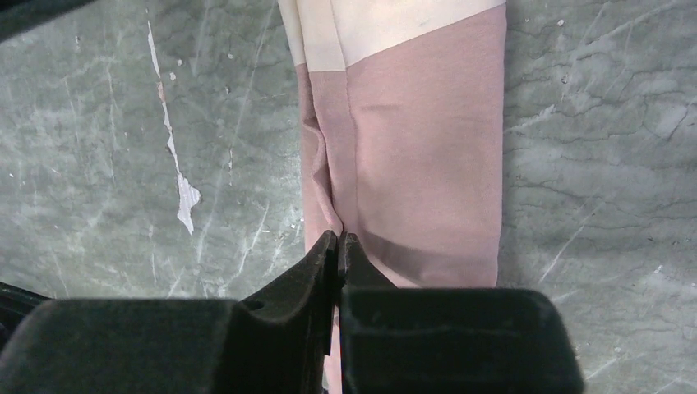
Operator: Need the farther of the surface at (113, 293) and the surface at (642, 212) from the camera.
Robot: surface at (113, 293)
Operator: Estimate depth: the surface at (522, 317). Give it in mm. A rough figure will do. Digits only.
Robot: 33
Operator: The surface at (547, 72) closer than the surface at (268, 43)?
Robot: yes
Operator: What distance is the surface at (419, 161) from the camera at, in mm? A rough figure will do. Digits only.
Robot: 149
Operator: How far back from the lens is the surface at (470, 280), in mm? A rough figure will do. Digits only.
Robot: 161
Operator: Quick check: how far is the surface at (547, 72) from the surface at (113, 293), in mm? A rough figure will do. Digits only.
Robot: 315
